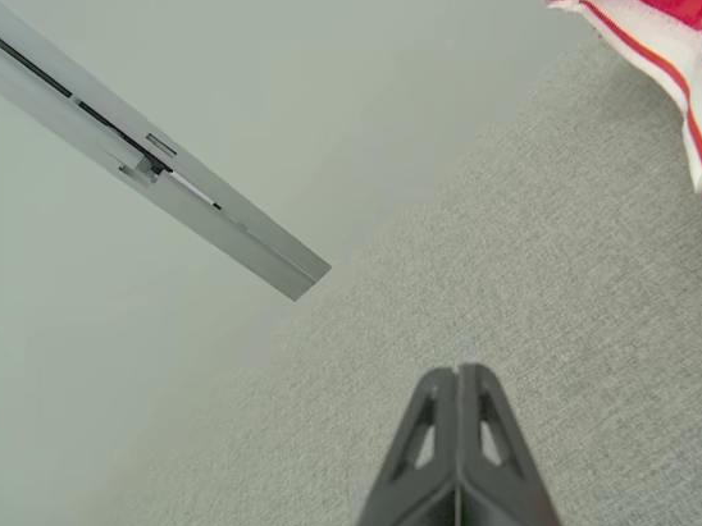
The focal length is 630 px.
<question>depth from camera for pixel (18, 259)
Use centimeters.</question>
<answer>around 81.9 centimeters</answer>
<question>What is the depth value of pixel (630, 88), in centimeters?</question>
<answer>around 29.7 centimeters</answer>
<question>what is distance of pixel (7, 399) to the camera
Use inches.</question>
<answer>around 36.0 inches</answer>
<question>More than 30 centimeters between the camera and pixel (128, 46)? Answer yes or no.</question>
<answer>yes</answer>
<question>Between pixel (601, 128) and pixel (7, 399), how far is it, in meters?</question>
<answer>around 0.893 meters</answer>
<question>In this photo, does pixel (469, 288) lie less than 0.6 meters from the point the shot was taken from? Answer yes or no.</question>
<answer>yes</answer>
